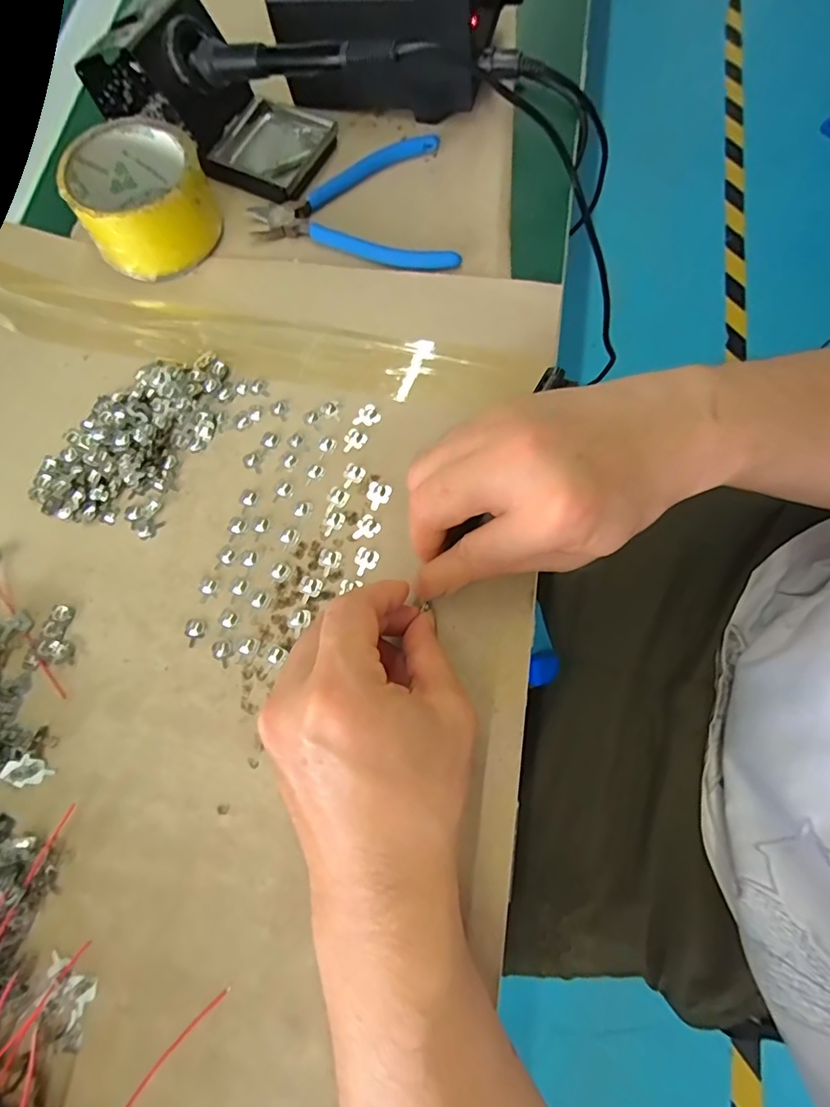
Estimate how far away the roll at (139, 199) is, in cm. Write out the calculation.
Edges: (108, 121), (169, 277)
Real span across the view ~ 11.1 cm
Span in the image = sqrt((169 - 108)**2 + (277 - 121)**2) = 168 px
Focal length ~ 520 px
Depth = focal length * real span / span in the image = 520 * 11.1 / 168 = 34.4 cm
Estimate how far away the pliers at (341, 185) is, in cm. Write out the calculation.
Edges: (249, 210), (461, 262)
Real span across the view ~ 15.2 cm
Span in the image = sqrt((461 - 249)**2 + (262 - 210)**2) = 218 px
Depth = focal length * real span / span in the image = 520 * 15.2 / 218 = 36.3 cm
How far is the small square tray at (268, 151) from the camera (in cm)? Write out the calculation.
Edges: (202, 163), (337, 125)
Real span across the view ~ 10.1 cm
Span in the image = sqrt((337 - 202)**2 + (163 - 125)**2) = 140 px
Depth = focal length * real span / span in the image = 520 * 10.1 / 140 = 37.5 cm
